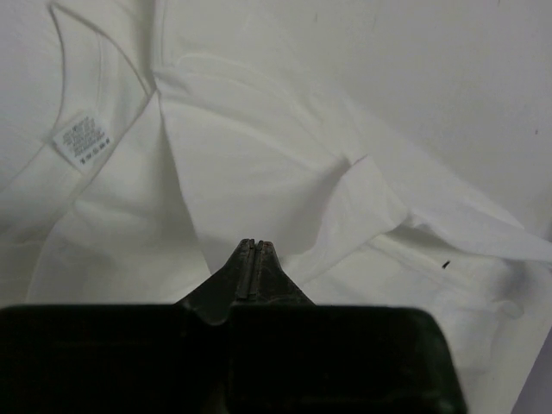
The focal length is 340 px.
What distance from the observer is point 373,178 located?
32.4 centimetres

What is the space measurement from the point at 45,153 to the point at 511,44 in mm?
502

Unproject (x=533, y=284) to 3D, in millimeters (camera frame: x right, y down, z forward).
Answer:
(463, 130, 587)

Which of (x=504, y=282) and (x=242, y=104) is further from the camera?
(x=504, y=282)

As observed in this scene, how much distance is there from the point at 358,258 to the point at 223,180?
174 mm

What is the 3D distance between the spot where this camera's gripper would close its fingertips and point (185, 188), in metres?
0.118

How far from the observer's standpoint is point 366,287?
1.213 feet

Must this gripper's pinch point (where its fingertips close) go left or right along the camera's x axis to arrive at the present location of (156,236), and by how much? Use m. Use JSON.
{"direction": "left", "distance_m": 0.077}

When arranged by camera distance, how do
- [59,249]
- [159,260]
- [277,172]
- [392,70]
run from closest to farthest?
[59,249] → [159,260] → [277,172] → [392,70]

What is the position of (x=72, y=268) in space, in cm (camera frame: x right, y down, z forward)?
(-13.0, 3.9, 22.3)

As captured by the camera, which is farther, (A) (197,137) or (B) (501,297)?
(B) (501,297)

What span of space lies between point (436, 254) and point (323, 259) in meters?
0.212

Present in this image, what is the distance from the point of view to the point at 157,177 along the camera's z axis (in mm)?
238

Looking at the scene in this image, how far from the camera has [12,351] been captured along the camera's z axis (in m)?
0.032

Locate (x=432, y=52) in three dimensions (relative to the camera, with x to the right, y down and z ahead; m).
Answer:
(0.167, -0.162, 0.343)

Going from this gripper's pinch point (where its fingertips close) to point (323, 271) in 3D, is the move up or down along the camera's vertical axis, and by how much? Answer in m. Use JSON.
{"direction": "down", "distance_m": 0.037}

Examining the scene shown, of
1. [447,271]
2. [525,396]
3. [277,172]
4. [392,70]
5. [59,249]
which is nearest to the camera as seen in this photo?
[59,249]

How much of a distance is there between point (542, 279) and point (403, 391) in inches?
29.55

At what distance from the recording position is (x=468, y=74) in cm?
37.9

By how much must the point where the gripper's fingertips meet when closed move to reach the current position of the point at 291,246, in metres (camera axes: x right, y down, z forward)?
(0.024, 0.014, 0.138)

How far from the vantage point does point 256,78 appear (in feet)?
0.842

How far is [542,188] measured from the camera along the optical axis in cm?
52.4

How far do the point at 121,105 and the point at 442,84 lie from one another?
1.062ft

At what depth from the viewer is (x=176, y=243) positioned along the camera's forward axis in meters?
0.254

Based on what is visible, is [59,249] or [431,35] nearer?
[59,249]

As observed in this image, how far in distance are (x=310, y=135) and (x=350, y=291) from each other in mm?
172

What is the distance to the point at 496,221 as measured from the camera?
1.497 feet
